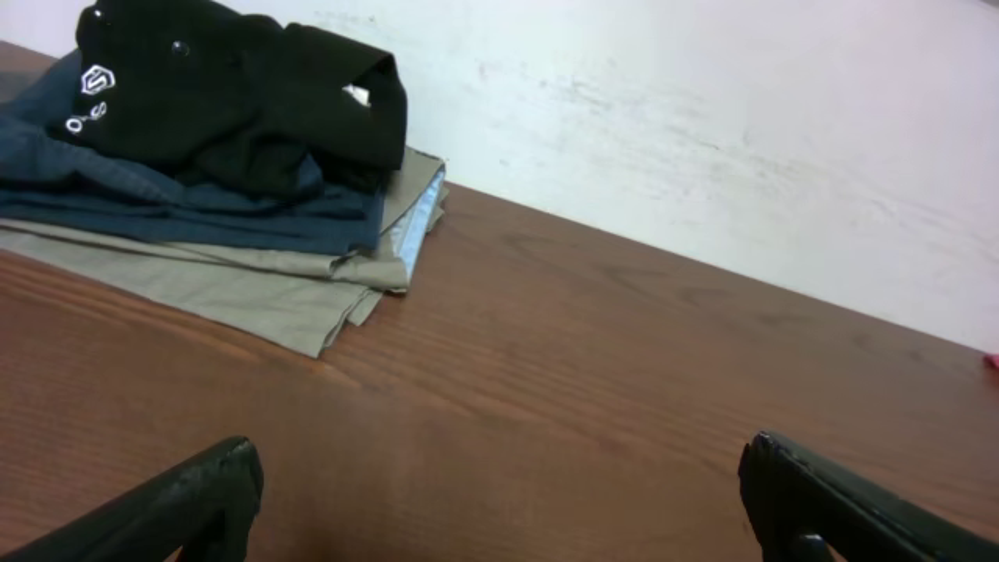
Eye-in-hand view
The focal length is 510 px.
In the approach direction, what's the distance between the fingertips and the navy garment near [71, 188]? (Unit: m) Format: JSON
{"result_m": 0.236}
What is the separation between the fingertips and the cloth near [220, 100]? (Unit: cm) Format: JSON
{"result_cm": 35.9}
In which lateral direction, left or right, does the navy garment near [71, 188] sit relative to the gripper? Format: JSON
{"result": "left"}
